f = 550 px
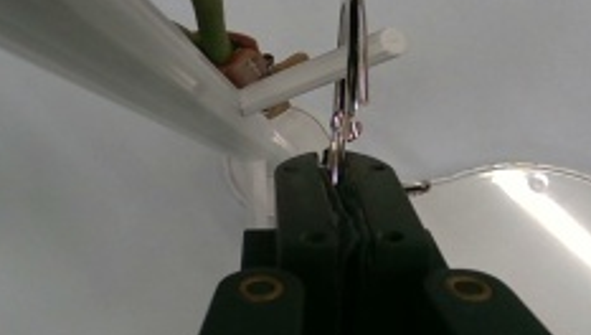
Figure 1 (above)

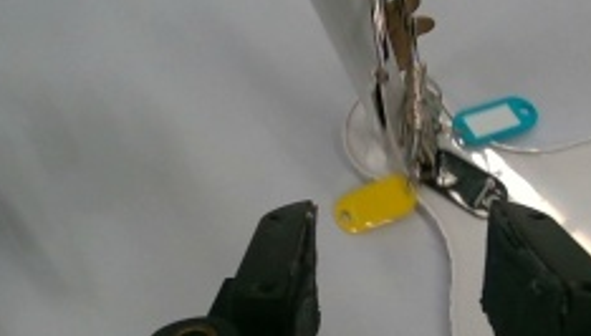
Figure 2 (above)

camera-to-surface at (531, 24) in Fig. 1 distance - 0.282 m
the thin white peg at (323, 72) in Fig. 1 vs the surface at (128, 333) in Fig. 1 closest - the thin white peg at (323, 72) in Fig. 1
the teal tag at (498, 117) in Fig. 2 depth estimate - 0.282 m
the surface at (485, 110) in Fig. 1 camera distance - 0.281 m
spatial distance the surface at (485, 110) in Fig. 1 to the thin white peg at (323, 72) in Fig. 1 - 0.181 m
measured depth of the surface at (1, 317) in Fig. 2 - 0.352 m
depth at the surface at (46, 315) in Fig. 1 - 0.307 m
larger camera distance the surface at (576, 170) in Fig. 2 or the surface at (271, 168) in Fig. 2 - the surface at (271, 168) in Fig. 2
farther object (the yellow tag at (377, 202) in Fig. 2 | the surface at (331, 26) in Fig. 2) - the yellow tag at (377, 202) in Fig. 2
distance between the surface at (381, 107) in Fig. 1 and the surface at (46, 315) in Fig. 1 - 0.218 m
